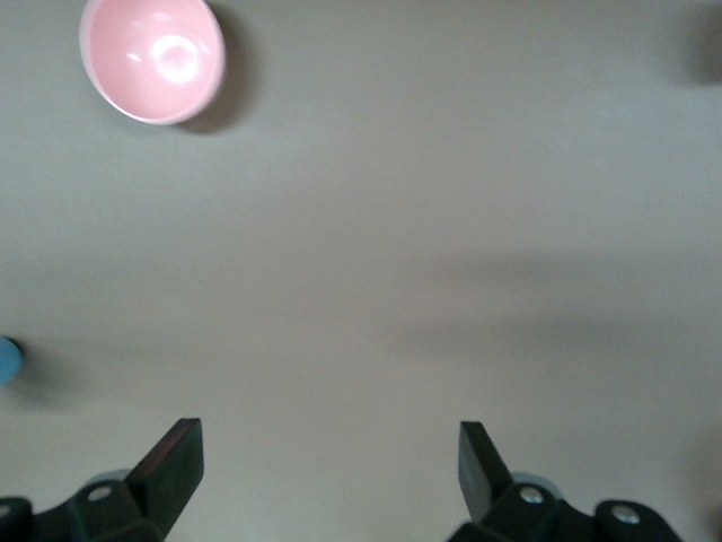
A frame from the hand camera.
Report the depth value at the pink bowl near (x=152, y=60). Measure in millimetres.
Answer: 455
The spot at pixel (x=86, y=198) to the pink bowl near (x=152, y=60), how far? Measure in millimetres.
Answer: 177
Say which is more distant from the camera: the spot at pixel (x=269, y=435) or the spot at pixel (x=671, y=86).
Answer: spot at pixel (x=269, y=435)
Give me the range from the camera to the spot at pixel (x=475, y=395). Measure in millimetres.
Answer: 546
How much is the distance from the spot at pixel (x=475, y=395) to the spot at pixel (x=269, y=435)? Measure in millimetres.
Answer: 272
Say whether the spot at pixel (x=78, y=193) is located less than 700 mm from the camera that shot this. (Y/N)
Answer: Y
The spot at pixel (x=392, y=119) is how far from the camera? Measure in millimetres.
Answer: 472
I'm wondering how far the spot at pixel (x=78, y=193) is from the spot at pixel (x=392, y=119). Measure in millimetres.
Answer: 372
